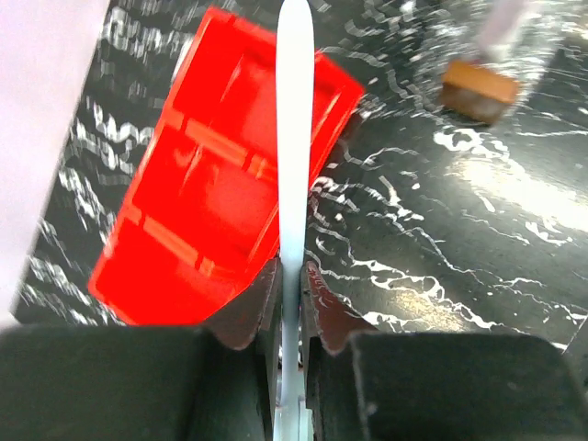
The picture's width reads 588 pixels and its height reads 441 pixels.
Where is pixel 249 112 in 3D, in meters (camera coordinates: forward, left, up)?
(0.445, 0.057, 0.139)

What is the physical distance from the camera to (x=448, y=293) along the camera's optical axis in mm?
377

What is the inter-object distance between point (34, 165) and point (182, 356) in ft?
2.083

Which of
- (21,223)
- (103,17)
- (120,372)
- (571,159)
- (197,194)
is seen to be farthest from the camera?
(21,223)

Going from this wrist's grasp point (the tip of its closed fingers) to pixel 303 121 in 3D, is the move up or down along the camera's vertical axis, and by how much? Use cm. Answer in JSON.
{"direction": "up", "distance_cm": 5.7}

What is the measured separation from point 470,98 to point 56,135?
57.2 centimetres

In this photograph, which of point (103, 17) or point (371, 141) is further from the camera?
point (103, 17)

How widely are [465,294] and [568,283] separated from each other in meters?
0.092

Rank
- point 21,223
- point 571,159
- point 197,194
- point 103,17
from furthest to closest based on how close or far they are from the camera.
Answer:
point 21,223 → point 103,17 → point 197,194 → point 571,159

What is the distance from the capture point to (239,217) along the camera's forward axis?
0.454 metres

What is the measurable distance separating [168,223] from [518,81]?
366mm

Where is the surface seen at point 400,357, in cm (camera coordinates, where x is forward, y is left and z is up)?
(3.4, -1.0, -1.3)

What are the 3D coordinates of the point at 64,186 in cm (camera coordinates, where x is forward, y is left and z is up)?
(56.1, 36.4, 5.8)

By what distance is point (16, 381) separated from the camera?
0.031 meters

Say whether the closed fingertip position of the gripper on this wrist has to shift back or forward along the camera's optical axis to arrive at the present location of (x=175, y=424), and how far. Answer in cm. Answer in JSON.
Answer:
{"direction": "back", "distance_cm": 11.3}

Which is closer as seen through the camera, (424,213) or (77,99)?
(424,213)

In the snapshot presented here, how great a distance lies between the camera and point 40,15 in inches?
17.99

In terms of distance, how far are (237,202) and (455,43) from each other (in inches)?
11.82

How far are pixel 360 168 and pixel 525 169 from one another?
0.163 m

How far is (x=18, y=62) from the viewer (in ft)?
1.504

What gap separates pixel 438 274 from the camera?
38.0 centimetres

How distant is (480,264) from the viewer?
366 mm

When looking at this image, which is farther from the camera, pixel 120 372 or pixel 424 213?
pixel 424 213

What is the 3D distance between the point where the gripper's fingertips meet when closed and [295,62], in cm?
8.1

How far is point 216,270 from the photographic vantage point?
38.2 cm

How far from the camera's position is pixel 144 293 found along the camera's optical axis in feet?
1.560

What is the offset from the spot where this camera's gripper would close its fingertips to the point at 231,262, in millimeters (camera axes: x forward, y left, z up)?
(260, 70, -24)
